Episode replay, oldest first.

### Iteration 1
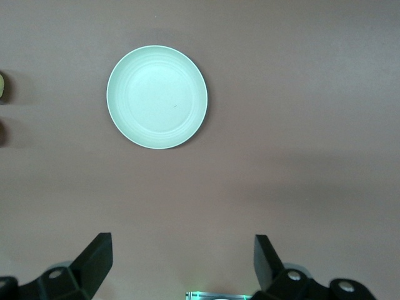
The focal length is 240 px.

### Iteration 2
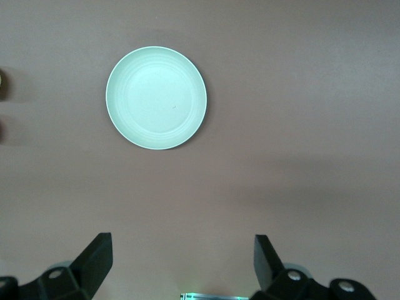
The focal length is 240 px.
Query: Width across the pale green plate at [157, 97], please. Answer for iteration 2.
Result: 22.9 cm
